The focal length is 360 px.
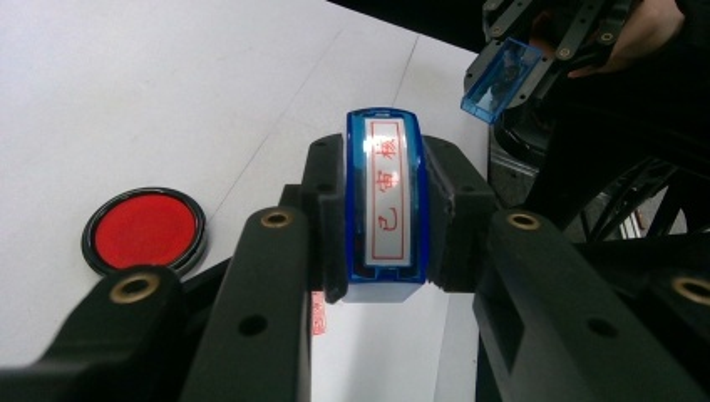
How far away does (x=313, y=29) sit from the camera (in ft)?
1.422

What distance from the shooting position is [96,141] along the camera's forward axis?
0.885 ft

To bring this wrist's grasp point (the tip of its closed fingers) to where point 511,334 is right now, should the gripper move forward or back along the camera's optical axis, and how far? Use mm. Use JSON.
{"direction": "back", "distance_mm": 33}

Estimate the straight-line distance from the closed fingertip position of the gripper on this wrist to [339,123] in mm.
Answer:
247

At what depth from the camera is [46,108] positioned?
27.8cm

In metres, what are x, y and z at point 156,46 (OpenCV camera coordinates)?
(-0.193, -0.151, 0.350)

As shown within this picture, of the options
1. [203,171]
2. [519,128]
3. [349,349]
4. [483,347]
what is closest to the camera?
[349,349]

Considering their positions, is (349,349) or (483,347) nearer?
(349,349)

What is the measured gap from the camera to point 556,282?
2.44 inches

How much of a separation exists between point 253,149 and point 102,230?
0.122m

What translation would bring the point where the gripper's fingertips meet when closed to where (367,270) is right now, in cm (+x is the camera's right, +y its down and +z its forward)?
(-0.1, 2.4, -0.7)

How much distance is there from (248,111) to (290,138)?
47 millimetres

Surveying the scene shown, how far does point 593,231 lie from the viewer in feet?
2.823

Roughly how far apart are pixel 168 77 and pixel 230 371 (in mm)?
347

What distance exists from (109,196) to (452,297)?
0.813ft

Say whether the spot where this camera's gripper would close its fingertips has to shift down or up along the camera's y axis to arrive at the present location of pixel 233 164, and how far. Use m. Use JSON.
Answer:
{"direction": "up", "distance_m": 0.024}

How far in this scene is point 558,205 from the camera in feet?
1.443

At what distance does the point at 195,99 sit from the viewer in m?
0.319

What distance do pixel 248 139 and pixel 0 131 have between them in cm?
17.0

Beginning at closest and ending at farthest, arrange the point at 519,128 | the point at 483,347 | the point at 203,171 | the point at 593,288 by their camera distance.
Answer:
the point at 593,288 < the point at 483,347 < the point at 203,171 < the point at 519,128

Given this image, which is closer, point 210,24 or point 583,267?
point 583,267

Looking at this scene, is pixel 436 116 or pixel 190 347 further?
pixel 436 116

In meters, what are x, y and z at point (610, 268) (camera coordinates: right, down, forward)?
(0.236, 0.063, 0.334)

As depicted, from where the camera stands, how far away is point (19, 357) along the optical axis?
18.2cm

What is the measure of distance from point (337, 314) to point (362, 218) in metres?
0.150

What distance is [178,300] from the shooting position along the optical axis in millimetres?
63

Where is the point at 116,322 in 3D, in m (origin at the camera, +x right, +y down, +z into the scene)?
(-0.036, 0.018, 0.054)
